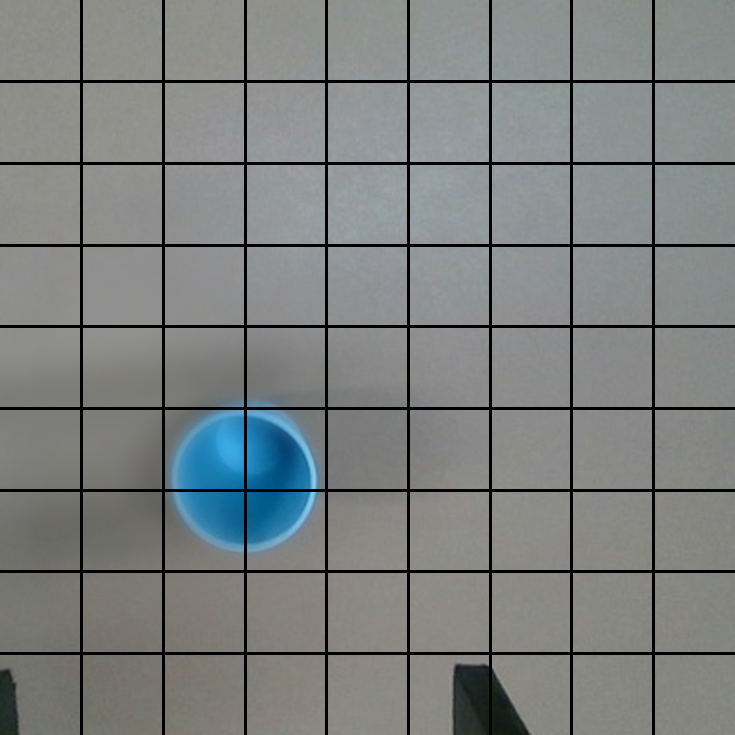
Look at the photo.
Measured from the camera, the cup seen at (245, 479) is 0.50 m away.
